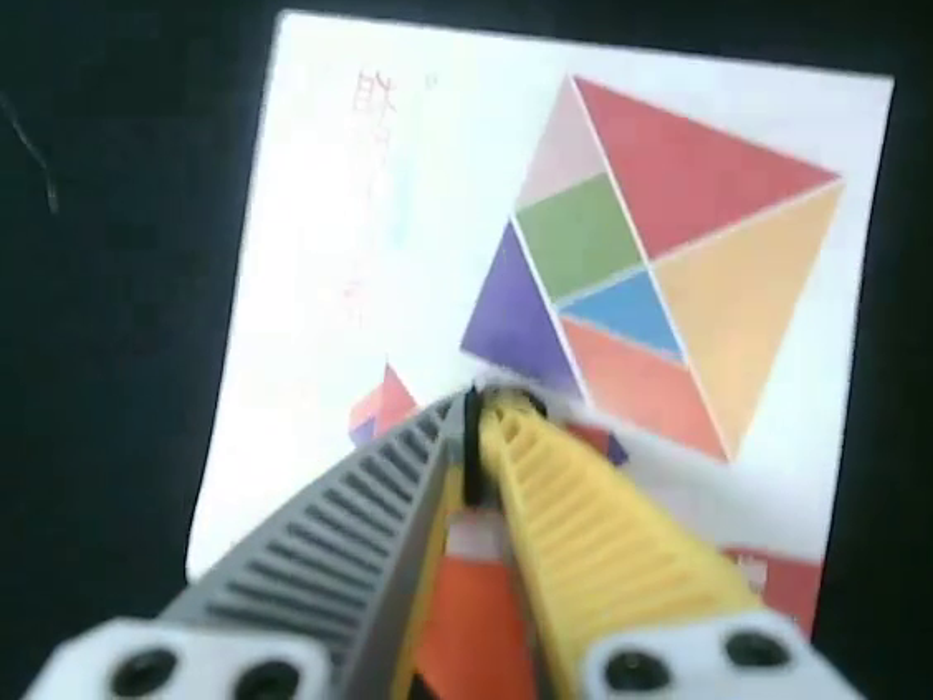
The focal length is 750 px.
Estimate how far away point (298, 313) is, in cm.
15.5
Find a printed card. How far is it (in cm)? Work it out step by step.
Position in the image: (333, 237)
Opposite edges: (236, 294), (850, 361)
Apparent size = sqrt((850 - 236)^2 + (361 - 294)^2) = 618 px
True size ≈ 12.1 cm
Depth = focal length * true size / apparent size = 750 * 12.1 / 618 = 14.7 cm
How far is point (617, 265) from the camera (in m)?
0.145
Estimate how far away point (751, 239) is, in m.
0.141
